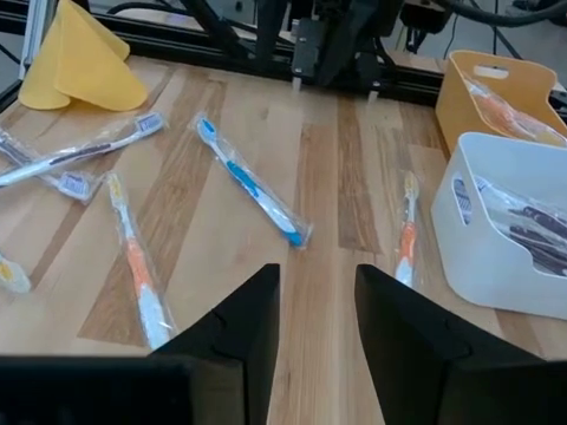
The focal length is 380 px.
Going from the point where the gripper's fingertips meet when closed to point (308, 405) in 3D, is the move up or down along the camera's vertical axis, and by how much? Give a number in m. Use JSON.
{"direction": "down", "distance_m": 0.104}

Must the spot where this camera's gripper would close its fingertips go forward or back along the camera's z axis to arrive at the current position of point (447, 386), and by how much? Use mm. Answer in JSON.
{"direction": "back", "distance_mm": 51}

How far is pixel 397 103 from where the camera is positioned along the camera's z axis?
541mm

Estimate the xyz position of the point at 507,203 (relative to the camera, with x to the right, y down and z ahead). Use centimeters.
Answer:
(19.7, -0.8, 33.8)

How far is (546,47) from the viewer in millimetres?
3443

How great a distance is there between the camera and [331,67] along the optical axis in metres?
0.255

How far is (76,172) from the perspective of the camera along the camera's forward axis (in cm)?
35.7

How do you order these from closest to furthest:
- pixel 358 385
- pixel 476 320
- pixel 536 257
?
1. pixel 358 385
2. pixel 476 320
3. pixel 536 257

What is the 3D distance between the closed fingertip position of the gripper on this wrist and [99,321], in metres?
0.212

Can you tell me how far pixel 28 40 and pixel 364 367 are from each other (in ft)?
1.666

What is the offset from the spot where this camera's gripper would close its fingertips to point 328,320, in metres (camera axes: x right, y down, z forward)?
(0.024, 0.062, 0.179)

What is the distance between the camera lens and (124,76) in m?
0.437

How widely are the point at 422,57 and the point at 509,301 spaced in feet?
1.559

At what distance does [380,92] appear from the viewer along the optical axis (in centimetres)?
53.1

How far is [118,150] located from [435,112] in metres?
0.402

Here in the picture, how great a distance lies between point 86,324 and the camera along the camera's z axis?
0.259m

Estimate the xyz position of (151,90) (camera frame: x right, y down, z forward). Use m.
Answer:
(-0.163, -0.151, 0.474)

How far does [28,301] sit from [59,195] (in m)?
0.106

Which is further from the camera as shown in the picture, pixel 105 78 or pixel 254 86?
pixel 254 86

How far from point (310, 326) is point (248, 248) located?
8.4 cm

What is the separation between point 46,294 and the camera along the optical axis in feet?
0.882

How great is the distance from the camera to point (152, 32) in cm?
55.2

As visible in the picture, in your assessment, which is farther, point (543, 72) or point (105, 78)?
point (543, 72)

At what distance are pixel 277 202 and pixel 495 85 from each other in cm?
36.3

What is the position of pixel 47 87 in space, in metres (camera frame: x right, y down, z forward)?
(-0.252, -0.133, 0.407)

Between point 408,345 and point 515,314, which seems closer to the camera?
point 408,345

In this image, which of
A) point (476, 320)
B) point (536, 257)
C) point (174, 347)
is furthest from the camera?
point (536, 257)
